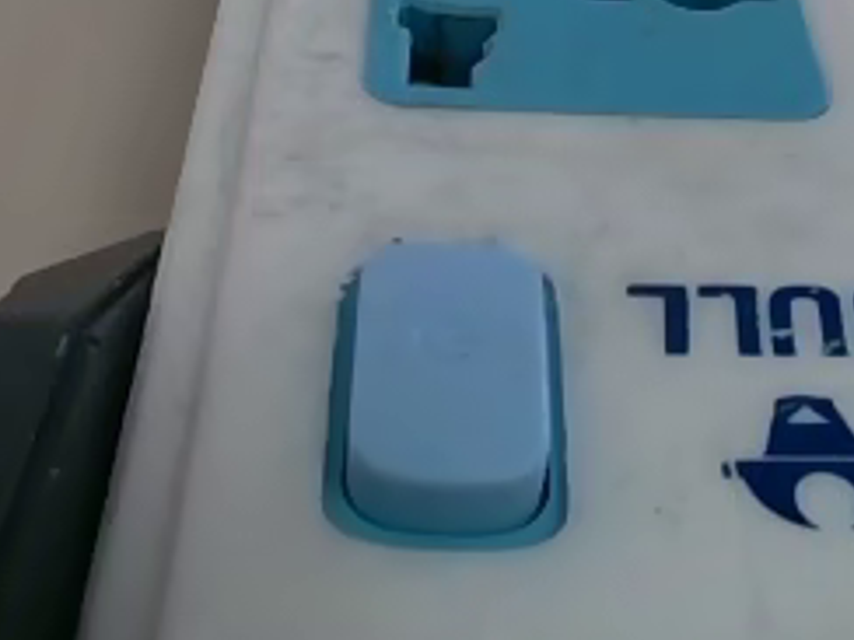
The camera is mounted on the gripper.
Q1. With col = int(2 * x / width), which index would the power strip get, column 1 or column 0?
A1. column 1

Q2. Turning the image 90 degrees counterclockwise, in which half would the power strip land, bottom or top?
A2. top

